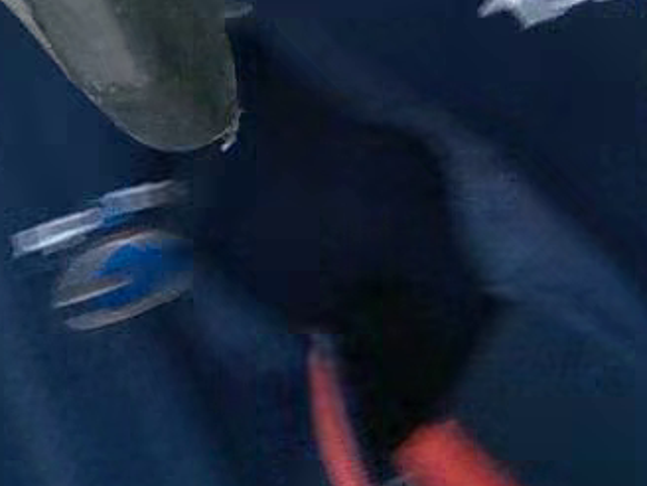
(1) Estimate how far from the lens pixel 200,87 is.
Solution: 0.087 metres
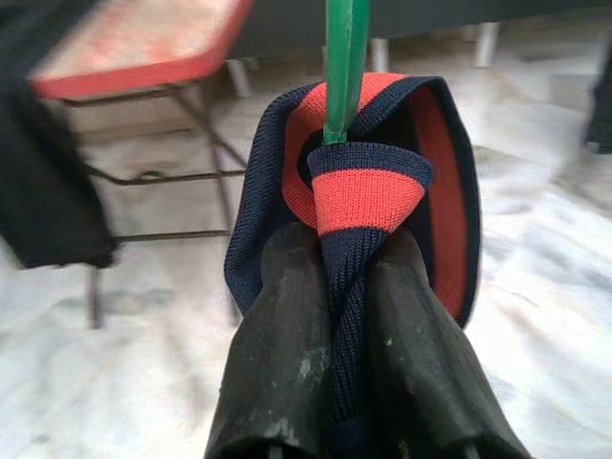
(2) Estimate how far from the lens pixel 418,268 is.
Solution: 0.071 metres
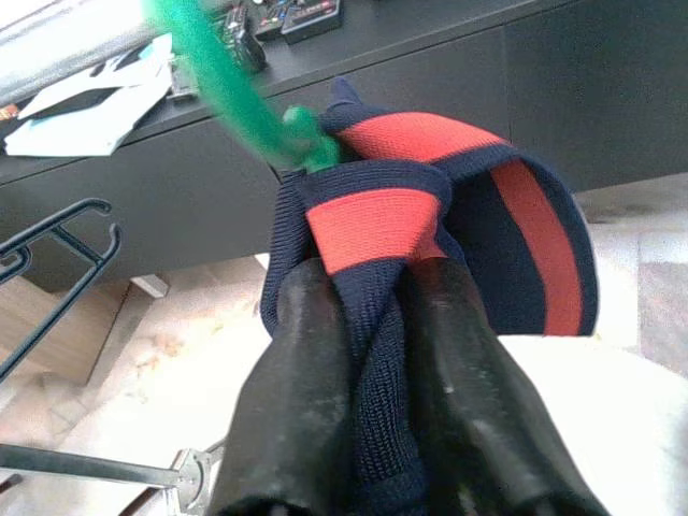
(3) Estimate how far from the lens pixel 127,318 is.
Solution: 1.248 metres
